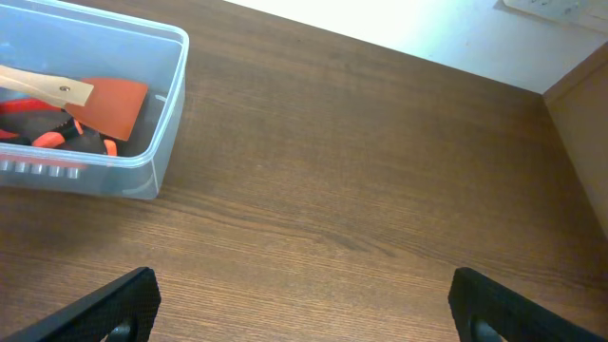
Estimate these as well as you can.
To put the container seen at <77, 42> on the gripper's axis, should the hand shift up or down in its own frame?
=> Shift up.
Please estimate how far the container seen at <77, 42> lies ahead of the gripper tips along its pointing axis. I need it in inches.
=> I'd say 12.4 inches.
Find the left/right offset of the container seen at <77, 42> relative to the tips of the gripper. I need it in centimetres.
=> Approximately 26.5 centimetres to the left.
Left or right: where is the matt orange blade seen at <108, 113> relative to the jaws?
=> Easy: left.
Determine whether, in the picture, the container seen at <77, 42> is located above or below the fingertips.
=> The container seen at <77, 42> appears above the fingertips in the picture.
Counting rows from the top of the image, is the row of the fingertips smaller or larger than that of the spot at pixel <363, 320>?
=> The row number is smaller for the fingertips.
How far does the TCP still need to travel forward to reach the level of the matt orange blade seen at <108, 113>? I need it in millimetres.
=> Still 282 millimetres.
